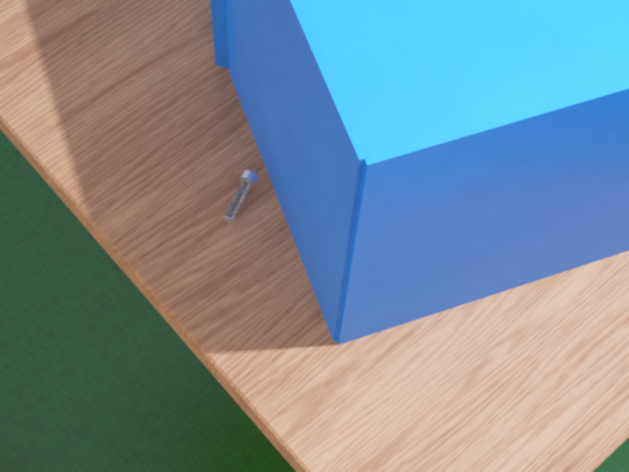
viewer distance to the point at 240,49: 72.0 centimetres
depth at the bolt near 240,194: 74.4 centimetres
the point at 351,6 camera range: 53.8 centimetres
the point at 530,225 distance to camera: 63.6 centimetres
measured depth of the point at 300,173: 64.5 centimetres
point-to-point distance the point at 300,173–the bolt near 240,194: 10.9 centimetres
farther item, the point at 74,108 vs the point at 612,470: The point at 612,470
depth reading for the point at 299,380: 69.4 centimetres
